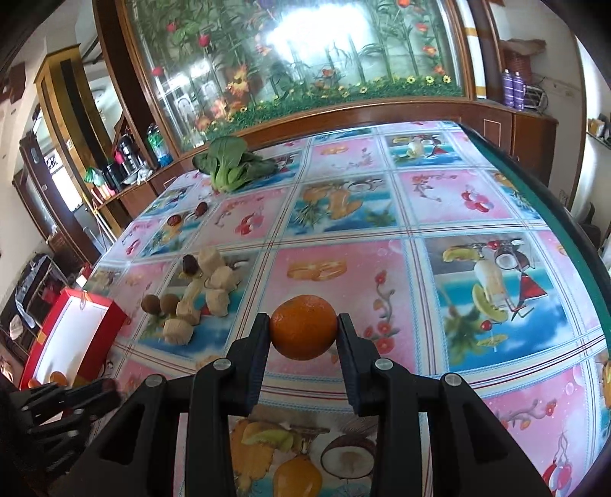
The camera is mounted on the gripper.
1. Does the pale peeled chunk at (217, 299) fail to be farther from the lens than the orange at (304, 323)?
no
2. To make the pale peeled chunk as far from the camera as the orange at (304, 323), which way would the pale peeled chunk need to move, away from the camera or toward the camera?
toward the camera
